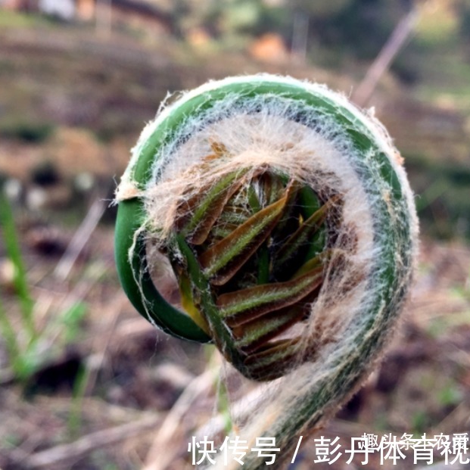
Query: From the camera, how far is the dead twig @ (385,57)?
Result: 143.0 centimetres.
